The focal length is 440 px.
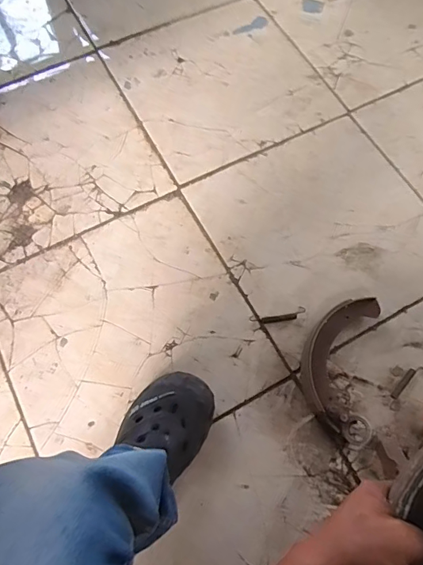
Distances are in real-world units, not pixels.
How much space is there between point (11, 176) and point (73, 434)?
1.662 feet

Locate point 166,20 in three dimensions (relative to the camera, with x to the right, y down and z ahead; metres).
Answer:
(-0.102, -0.588, 0.996)

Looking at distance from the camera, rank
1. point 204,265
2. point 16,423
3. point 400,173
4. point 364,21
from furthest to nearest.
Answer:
point 364,21
point 400,173
point 204,265
point 16,423

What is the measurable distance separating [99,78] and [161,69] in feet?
0.437

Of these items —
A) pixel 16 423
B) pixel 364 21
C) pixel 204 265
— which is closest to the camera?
pixel 16 423

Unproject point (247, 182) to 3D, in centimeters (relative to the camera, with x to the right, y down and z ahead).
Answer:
(7.0, -19.4, 86.0)

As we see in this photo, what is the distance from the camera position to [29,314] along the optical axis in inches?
29.75

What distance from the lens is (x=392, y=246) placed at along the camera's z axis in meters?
0.814

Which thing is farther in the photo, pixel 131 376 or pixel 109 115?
pixel 109 115

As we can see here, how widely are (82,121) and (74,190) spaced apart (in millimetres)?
163

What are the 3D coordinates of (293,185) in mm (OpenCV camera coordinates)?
(157, -187, 854)

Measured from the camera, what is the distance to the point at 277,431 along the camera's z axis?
68.5cm

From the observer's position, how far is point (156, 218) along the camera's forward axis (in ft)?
2.720

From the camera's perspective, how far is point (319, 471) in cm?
66.4

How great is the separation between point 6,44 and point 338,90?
721mm

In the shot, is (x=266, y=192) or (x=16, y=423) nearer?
(x=16, y=423)

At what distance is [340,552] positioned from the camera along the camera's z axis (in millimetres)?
334

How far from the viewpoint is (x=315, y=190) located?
2.785 ft

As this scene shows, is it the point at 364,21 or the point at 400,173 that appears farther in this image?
the point at 364,21

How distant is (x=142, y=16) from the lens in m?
0.990

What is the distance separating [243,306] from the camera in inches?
29.93

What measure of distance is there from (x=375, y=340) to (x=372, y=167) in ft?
1.146

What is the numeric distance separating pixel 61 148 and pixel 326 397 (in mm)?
680
